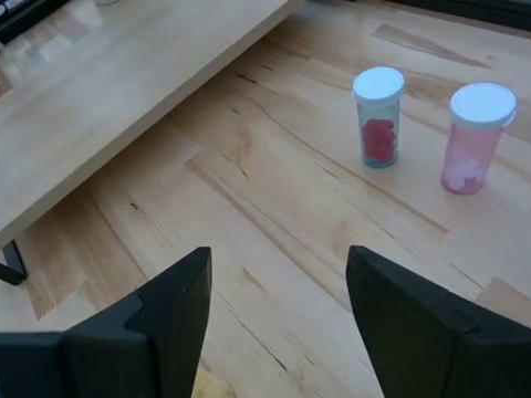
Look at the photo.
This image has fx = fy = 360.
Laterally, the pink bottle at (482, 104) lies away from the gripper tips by 101 millimeters to the right.
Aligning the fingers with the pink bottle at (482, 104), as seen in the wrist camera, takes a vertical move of 38 millimeters up.
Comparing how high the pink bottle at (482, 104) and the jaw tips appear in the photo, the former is higher.
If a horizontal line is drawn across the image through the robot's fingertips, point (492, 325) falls below it.
